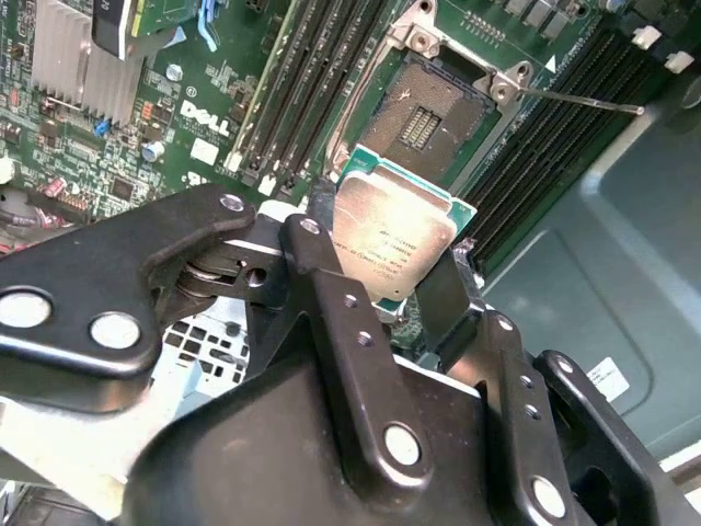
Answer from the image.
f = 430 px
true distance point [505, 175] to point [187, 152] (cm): 17.4
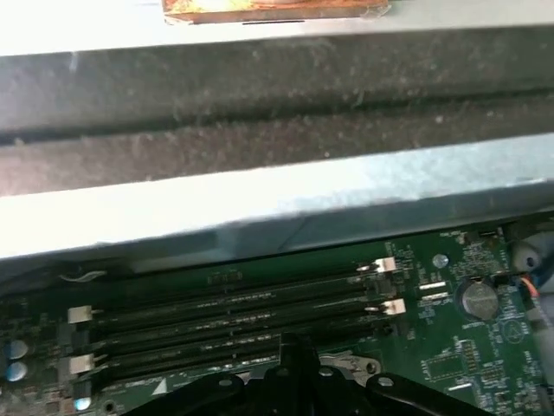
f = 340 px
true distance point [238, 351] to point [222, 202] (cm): 15.1
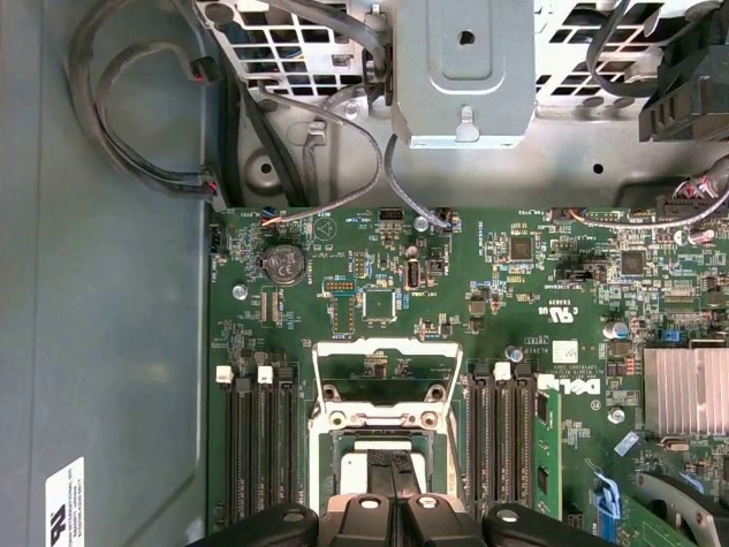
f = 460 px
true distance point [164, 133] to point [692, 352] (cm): 26.8
